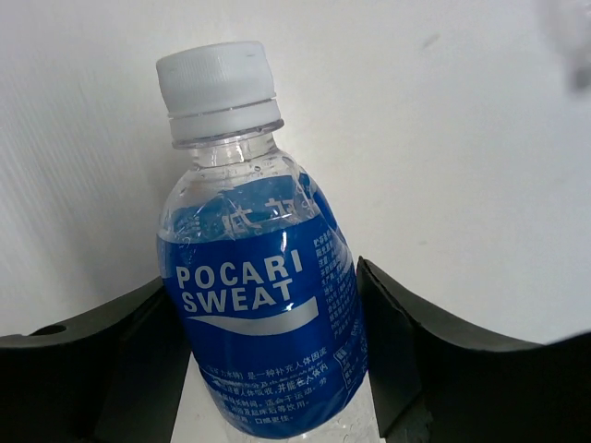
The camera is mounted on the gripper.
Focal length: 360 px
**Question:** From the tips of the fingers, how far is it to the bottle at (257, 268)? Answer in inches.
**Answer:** 2.3

